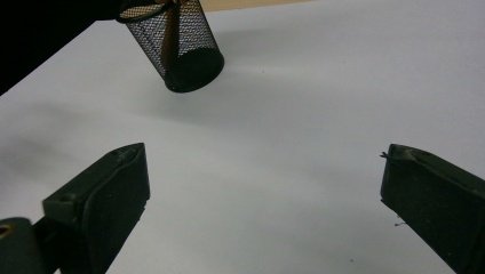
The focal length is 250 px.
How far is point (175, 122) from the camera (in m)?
0.271
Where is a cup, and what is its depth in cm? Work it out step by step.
Position in the image: (177, 48)
Endpoints: (147, 57), (204, 15)
Apparent size = sqrt((204 - 147)^2 + (57 - 15)^2) = 71 px
Real size ≈ 7.7 cm
Distance = focal length * real size / apparent size = 250 * 7.7 / 71 = 27.1 cm
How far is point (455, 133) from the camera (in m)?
0.174
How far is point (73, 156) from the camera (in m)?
0.288
